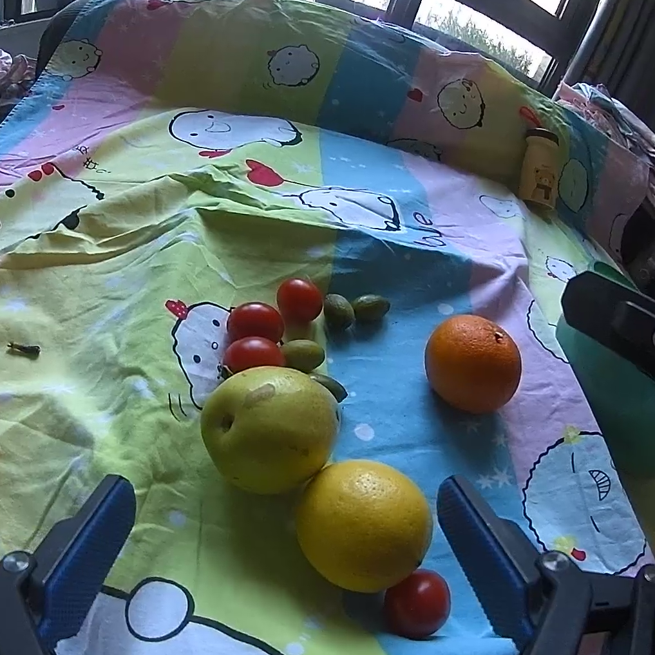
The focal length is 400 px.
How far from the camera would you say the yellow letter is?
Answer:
Not visible.
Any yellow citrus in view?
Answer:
Yes.
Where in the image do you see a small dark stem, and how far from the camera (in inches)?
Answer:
(23,351), 7.6 in
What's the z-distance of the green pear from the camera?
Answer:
5.6 in.
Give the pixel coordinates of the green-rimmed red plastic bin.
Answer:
Not found.
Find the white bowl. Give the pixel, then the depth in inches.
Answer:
Not in this picture.
